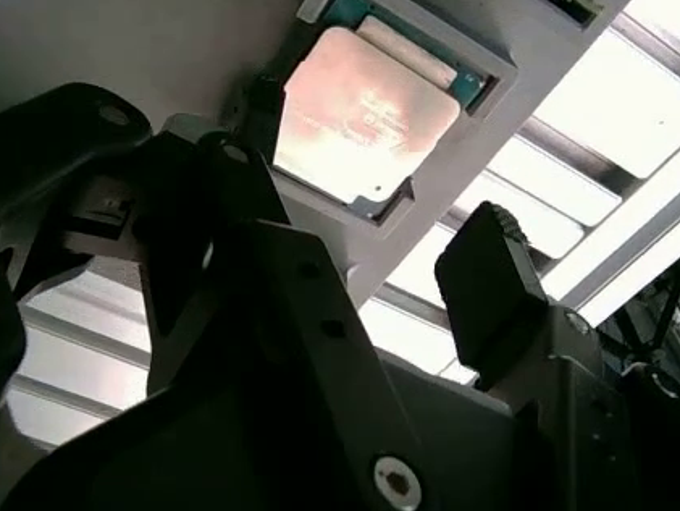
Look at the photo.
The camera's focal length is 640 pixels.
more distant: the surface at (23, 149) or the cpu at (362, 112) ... the cpu at (362, 112)
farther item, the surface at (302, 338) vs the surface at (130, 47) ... the surface at (130, 47)
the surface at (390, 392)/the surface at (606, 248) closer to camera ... the surface at (390, 392)
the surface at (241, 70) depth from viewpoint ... 173 millimeters
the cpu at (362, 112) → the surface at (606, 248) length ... 113 millimeters
